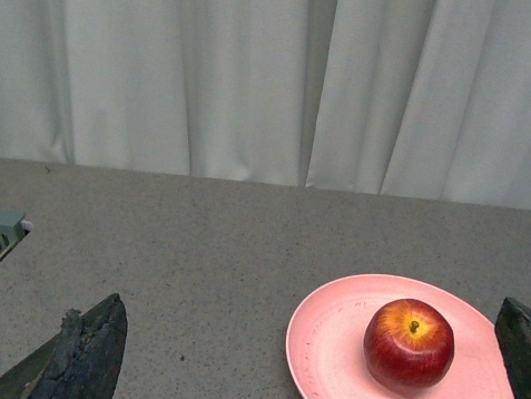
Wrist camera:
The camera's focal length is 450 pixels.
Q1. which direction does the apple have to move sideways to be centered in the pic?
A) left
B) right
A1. A) left

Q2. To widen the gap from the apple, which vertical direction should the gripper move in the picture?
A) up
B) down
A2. A) up

